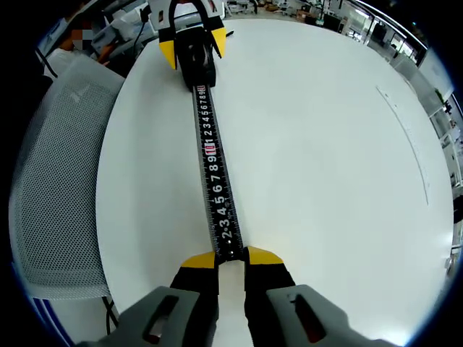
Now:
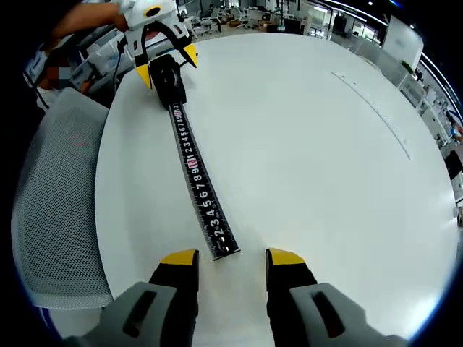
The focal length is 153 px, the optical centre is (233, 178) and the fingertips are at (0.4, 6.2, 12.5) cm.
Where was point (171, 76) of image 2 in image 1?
[200, 54]
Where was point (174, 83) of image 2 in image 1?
[204, 62]
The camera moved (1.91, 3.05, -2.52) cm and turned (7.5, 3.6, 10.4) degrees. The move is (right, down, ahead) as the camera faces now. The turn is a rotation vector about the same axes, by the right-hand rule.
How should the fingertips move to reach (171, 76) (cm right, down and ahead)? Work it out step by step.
Match in image 1: (200, 54)
Lens distortion: large, but it has little effect on this depth
Without the rotation = (200, 54) rotated by (-7.5, -3.6, -10.4) degrees = (174, 90)
Parallax in y = 90 − 76 = 14 px
Pixels from centre = 90 − 178 = -88 px
Depth = (focal length × move down − pixels from centre × move ahead) / parallax = (153 × 3.05 − (-88) × (-2.52)) / 14 = (466.65 − 221.76) / 14 = 244.89 / 14 = 17.5 cm
Right of the camera ≈ -9.3 cm
Down from the camera ≈ -15.0 cm
Offset = (right, down, depth) − fingertips = (-9.3, -15.0, 17.5) − (0.4, 6.2, 12.5) = (-9.7, -21.2, 5.0) cm
Would the fingertips close on that exact spot? no
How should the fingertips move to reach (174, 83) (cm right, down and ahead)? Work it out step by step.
Match in image 1: (204, 62)
Lens distortion: large, but it has little effect on this depth
Without the rotation = (204, 62) rotated by (-7.5, -3.6, -10.4) degrees = (179, 96)
Parallax in y = 96 − 83 = 13 px
Pixels from centre = 96 − 178 = -82 px
Depth = (focal length × move down − pixels from centre × move ahead) / parallax = (153 × 3.05 − (-82) × (-2.52)) / 13 = (466.65 − 206.64) / 13 = 260.01 / 13 = 20.0 cm
Right of the camera ≈ -9.6 cm
Down from the camera ≈ -15.5 cm
Offset = (right, down, depth) − fingertips = (-9.6, -15.5, 20.0) − (0.4, 6.2, 12.5) = (-10.0, -21.7, 7.5) cm
Would the fingertips close on that exact spot? no
